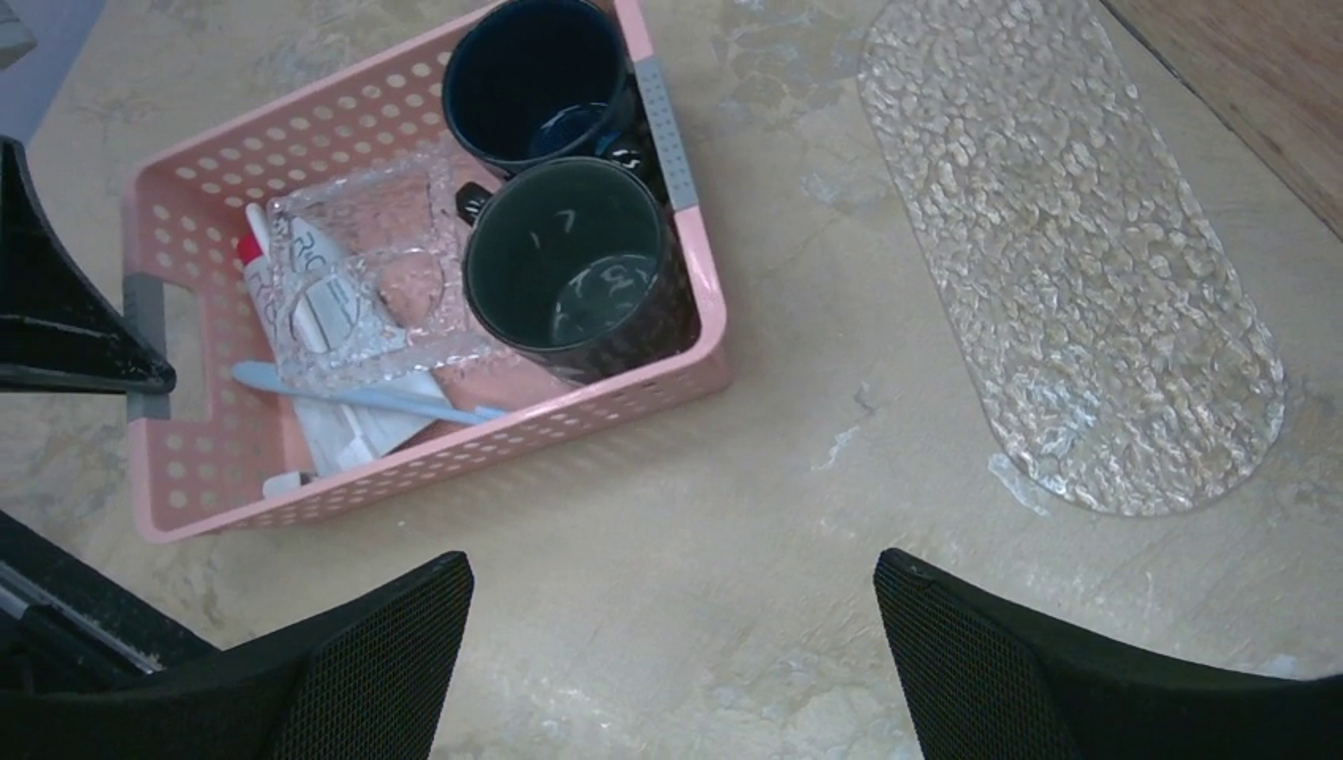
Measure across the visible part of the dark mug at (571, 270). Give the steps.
Physical size ~ 9.2 cm
Edges: (466, 300), (677, 242)
Size in pixels = sqrt((677 - 466)**2 + (300 - 242)**2) = 219 px
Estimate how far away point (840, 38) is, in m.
0.375
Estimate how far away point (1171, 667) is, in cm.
7.6
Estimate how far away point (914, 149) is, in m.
0.350
